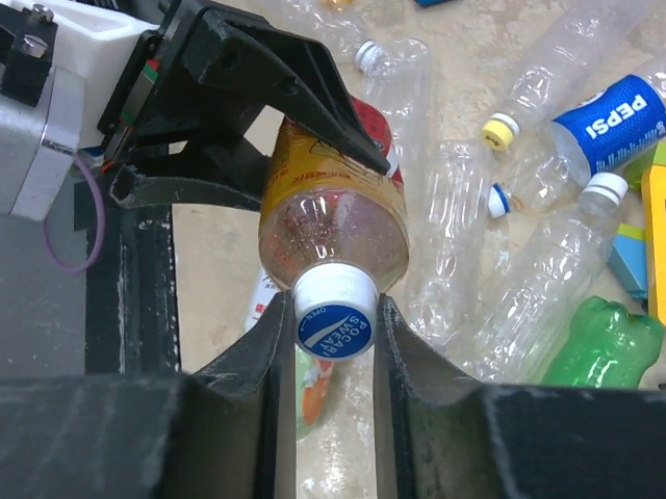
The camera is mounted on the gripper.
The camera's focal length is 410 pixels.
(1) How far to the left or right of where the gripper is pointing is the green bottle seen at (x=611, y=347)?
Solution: Looks like 20.3cm right.
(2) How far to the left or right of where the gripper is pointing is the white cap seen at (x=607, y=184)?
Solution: Looks like 22.8cm right.
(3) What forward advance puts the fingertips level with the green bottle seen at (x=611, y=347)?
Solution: 5.9cm from the fingertips.
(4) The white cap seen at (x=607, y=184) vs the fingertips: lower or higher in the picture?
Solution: In the picture, the white cap seen at (x=607, y=184) appears higher than the fingertips.
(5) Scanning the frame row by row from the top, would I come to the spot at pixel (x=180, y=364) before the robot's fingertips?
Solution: No.
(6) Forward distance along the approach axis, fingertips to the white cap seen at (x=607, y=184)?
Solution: About 18.6cm.
